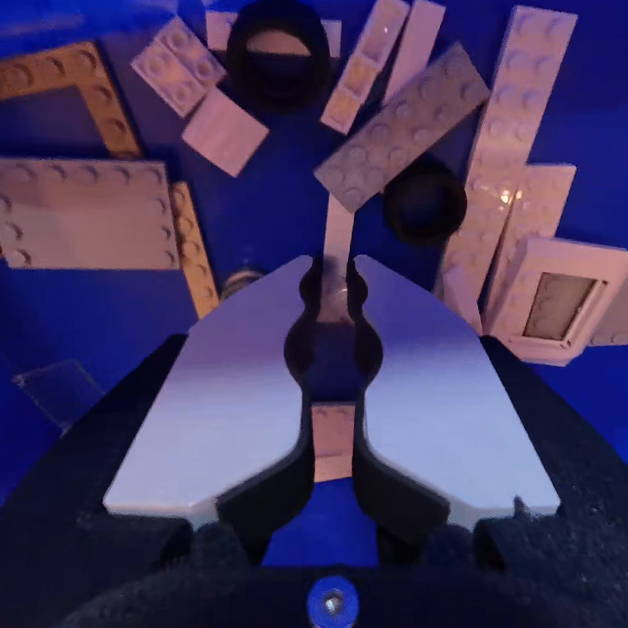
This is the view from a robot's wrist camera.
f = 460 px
Ranking the spot at column 354, row 584 and the spot at column 137, row 166 by distance from the camera, which comes out farther?
The spot at column 137, row 166.

How far is the spot at column 140, row 150 from me, looking through this camera? In mm, please.
125mm.

Tell me which of the spot at column 587, row 397 and the spot at column 54, row 503 sits nearer to the lens.
The spot at column 54, row 503.

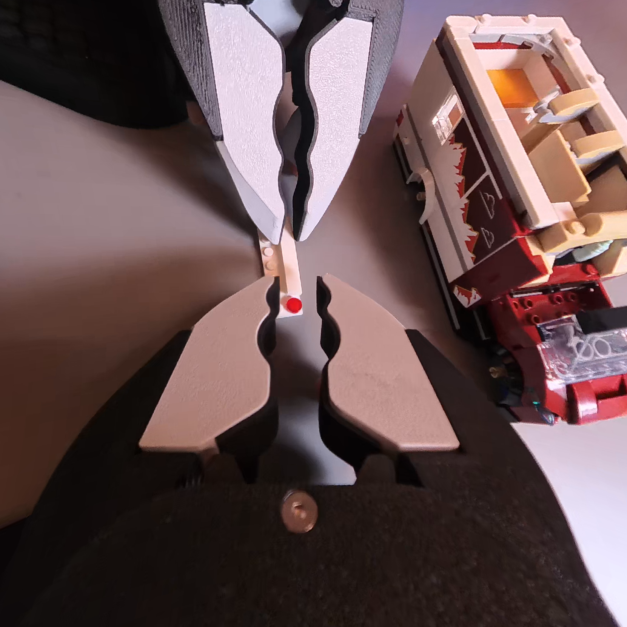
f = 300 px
Ranking the spot at column 505, row 214 and the spot at column 608, row 30 by distance from the camera, which comes out farther?
The spot at column 608, row 30.

How far is the spot at column 375, row 36 from me, looking through this camera? In mm, please.
118mm.

Tell me which of the spot at column 513, row 133 and the spot at column 568, row 428 sits nearer to the lens.
The spot at column 513, row 133.

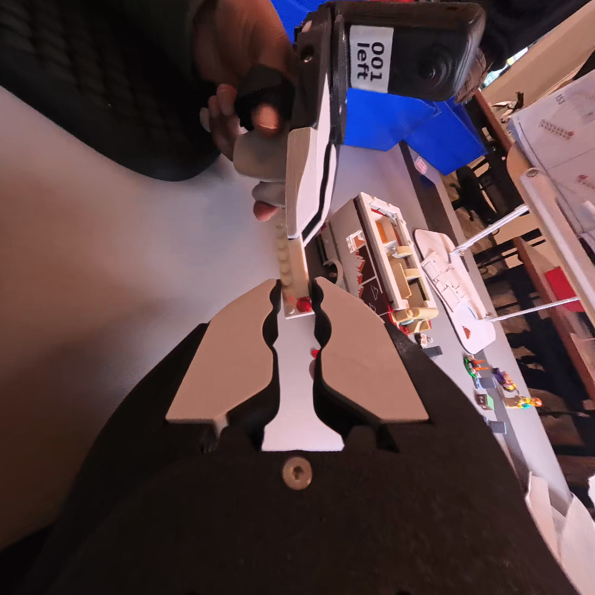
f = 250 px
Ranking the spot at column 543, row 288 and the spot at column 30, row 559 by distance from the camera, which comes out farther?
The spot at column 543, row 288.

How far is the spot at column 317, row 22 from me, looking through this camera? In mm, please.
137mm.

Tell me which of the spot at column 216, row 176 and the spot at column 178, row 347 sits nearer to the lens.
The spot at column 178, row 347.

